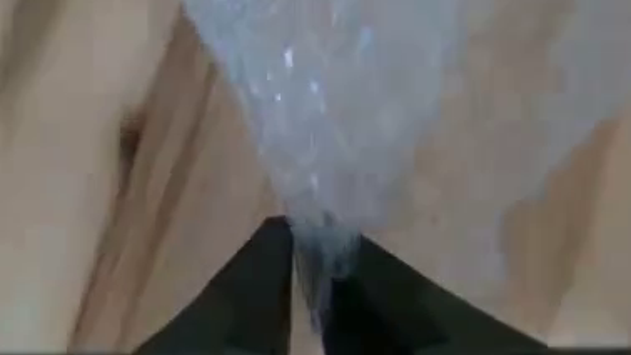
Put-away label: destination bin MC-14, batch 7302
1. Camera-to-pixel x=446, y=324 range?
Around 0.07m.
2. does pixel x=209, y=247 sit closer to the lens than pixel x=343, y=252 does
No.
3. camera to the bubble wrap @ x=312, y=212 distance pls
Around 0.11m.
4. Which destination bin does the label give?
Bin MC-14
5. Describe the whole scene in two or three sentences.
A blurry close-up shows two dark gripper fingers at the bottom, meeting at the narrow end of a clear, shiny, crinkled piece of plastic-like material. Behind it is a light wooden surface with brown grain and a dark knot on the left.
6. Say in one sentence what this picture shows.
A dark gripper is at the gathered end of a translucent, crinkly material above a wood-grained surface.
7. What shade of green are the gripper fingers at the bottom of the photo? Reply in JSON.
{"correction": "The gripper fingers are not green", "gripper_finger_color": "black"}
